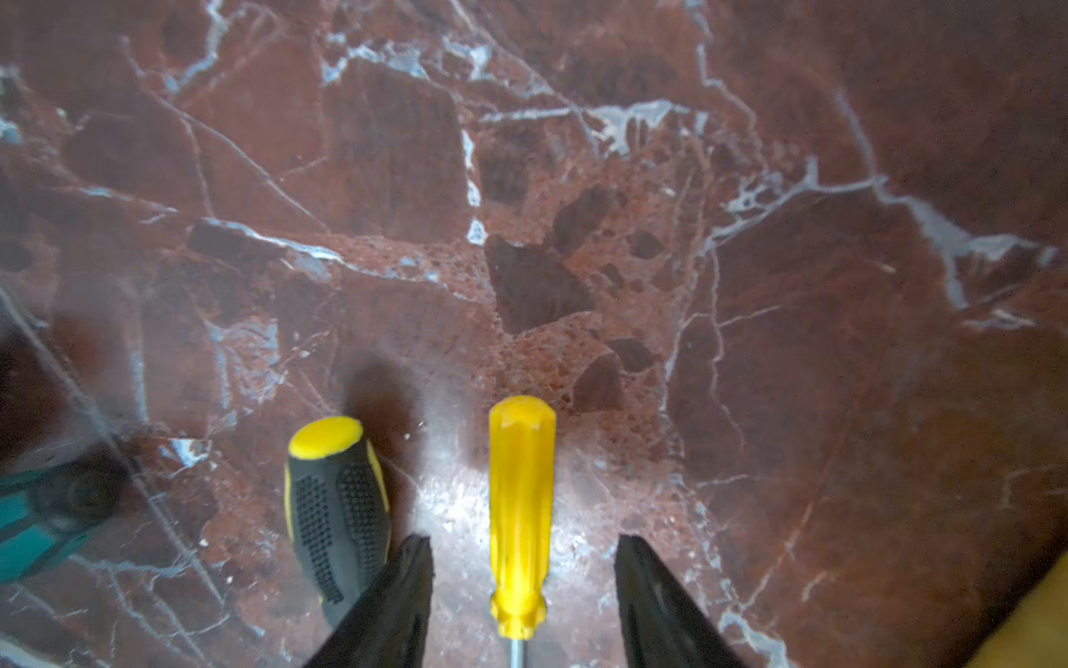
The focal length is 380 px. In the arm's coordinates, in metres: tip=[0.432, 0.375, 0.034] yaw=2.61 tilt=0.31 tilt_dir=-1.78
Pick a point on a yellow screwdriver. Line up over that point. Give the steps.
Yellow screwdriver: at (522, 509)
Where the gripper would land: (527, 536)
Error right in the image ≈ -0.002 m
Error up in the image ≈ 0.007 m
Image right, in the arm's axes = (cos(yaw), sin(yaw)) = (cos(2.61), sin(2.61)) = (-0.862, 0.507)
Image up, in the arm's axes = (-sin(yaw), cos(yaw)) = (-0.507, -0.862)
Move = error right * image right + error up * image up = -0.002 * (-0.862, 0.507) + 0.007 * (-0.507, -0.862) = (-0.002, -0.007) m
Goal = tip + move = (0.432, 0.375) + (-0.002, -0.007) = (0.430, 0.368) m
Length of the move = sqrt((-0.002)^2 + (-0.007)^2) = 0.007 m
Already lined up (within 0.02 m)? 0.007 < 0.02, so yes
